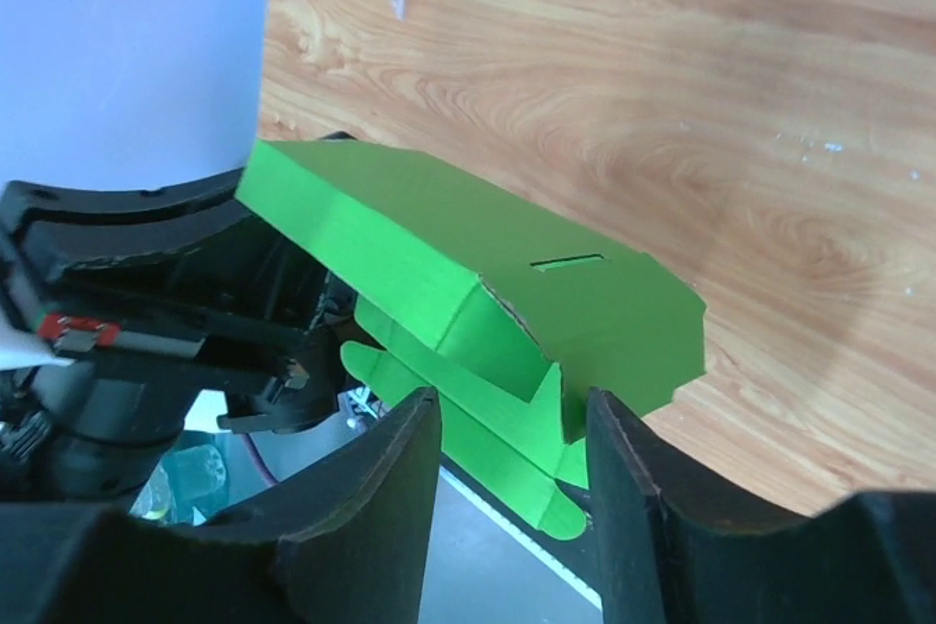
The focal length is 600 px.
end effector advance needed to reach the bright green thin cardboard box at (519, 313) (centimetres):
1.8
